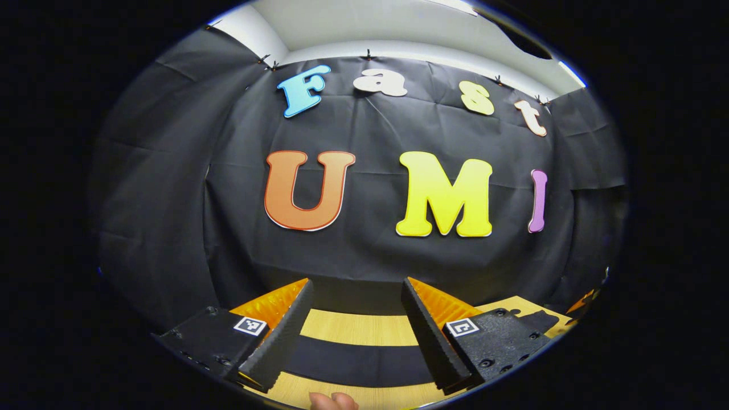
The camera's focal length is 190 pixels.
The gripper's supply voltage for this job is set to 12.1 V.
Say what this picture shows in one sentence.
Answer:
A fisheye view shows a gripper's two jaws over a wooden surface, facing a black cloth backdrop with colourful letters on it.
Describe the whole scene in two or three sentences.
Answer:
A wide-angle camera looks out past two black and orange gripper jaws, each with a small black-and-white marker. Behind them hangs a black cloth with large colourful letters spelling "Fast UMI". Below is a light wooden surface with a dark band across it, and some fingertips show at the bottom edge.
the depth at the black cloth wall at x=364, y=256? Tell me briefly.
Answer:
52.9 centimeters from the camera.
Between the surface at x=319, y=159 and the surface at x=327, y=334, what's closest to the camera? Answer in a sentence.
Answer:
Pretty sure it's the surface at x=327, y=334.
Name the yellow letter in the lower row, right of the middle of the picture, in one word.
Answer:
M
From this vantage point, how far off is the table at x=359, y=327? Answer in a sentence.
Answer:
The camera is 45.8 centimeters from the table at x=359, y=327.
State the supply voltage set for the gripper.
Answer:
12.1 V
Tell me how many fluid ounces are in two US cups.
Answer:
Two US cups hold 16 US fluid ounces.
